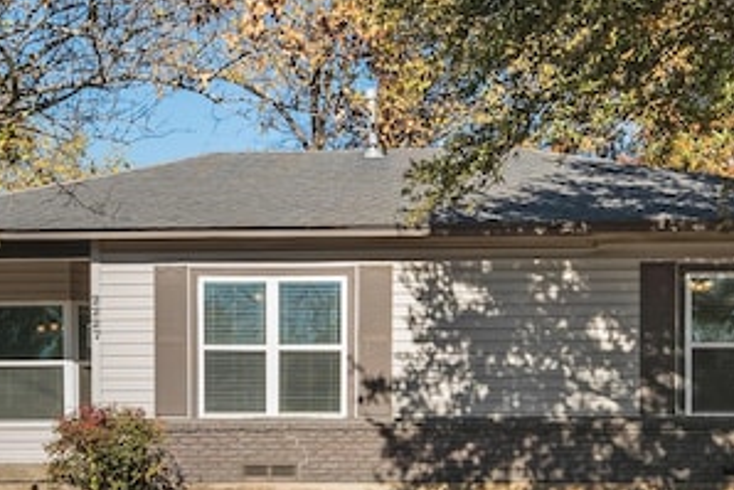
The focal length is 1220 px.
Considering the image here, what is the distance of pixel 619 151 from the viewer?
23720 mm

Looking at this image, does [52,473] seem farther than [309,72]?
No

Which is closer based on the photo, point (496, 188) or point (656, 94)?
point (656, 94)

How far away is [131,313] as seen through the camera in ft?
42.2

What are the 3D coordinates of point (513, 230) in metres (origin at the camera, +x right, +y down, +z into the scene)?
(1.51, -0.15, 12.67)

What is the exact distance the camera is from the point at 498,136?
10302 mm

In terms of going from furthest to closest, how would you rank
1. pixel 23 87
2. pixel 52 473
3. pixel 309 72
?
1. pixel 309 72
2. pixel 52 473
3. pixel 23 87

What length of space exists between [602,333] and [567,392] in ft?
2.35

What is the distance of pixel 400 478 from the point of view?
1271 centimetres

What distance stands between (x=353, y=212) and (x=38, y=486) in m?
4.47

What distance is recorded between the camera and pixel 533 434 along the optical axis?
1279 centimetres

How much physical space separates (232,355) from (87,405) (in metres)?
1.66

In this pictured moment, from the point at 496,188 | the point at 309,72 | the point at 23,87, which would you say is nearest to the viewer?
the point at 23,87

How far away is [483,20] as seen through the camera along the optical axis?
9.43 meters

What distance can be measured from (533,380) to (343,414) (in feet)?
6.63

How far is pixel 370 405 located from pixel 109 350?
282 centimetres

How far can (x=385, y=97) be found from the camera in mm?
20073

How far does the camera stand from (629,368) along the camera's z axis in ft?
42.2

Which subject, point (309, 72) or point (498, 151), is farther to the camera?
point (309, 72)

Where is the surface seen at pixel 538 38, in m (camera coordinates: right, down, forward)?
(1.31, -1.59, 9.51)

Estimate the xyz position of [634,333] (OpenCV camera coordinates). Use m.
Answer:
(2.79, 0.93, 12.87)

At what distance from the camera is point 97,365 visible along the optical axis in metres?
12.8

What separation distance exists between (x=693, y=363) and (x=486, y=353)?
2165 mm
